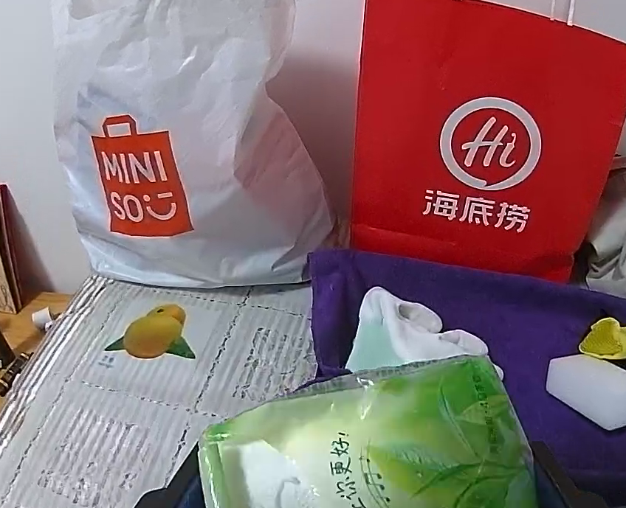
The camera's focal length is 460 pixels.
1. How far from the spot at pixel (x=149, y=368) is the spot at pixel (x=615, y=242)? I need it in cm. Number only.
45.9
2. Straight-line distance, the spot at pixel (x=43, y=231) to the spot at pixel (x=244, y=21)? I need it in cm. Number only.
54.2
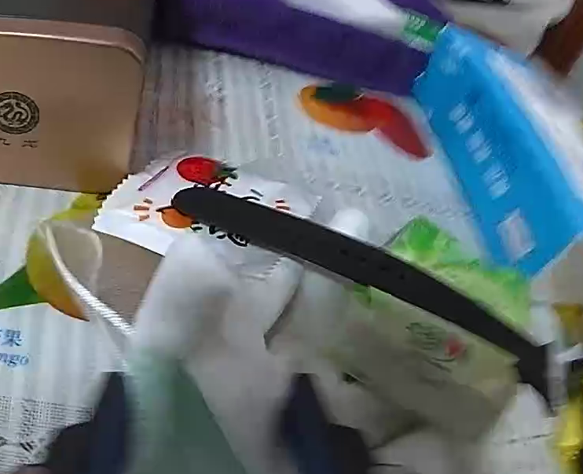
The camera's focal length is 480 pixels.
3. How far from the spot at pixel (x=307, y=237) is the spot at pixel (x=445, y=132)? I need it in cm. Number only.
16.9
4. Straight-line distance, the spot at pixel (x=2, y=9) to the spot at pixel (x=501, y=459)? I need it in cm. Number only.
23.0
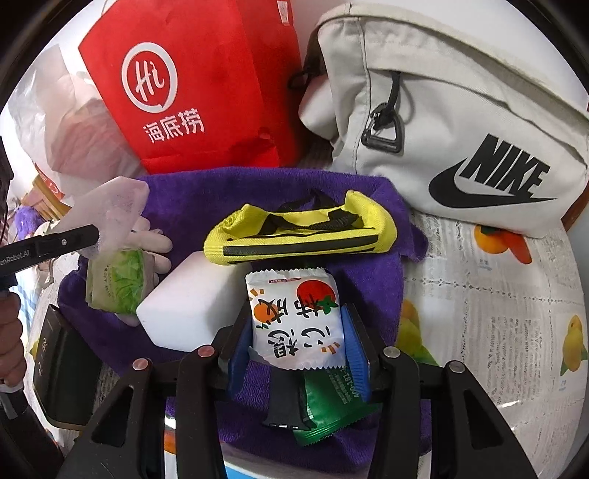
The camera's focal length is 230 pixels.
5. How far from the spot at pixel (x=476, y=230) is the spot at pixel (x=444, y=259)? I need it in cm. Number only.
5.9
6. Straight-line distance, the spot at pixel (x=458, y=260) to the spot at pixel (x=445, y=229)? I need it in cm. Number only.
3.4
